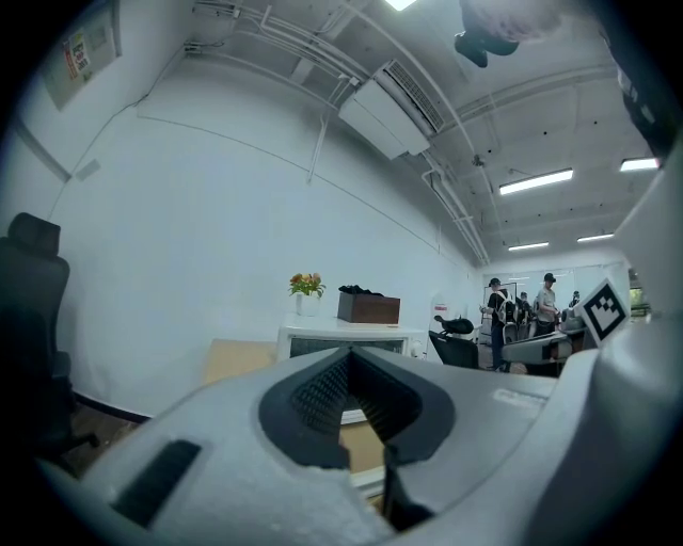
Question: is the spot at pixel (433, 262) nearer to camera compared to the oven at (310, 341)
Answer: no

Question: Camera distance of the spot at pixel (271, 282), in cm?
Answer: ~103.9 centimeters

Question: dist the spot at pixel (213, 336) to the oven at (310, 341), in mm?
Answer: ~861 millimeters

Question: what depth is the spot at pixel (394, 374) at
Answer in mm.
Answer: ~66 millimeters

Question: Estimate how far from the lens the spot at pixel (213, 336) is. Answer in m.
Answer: ~0.774 meters

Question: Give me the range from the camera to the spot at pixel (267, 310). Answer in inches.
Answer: ~39.5 inches

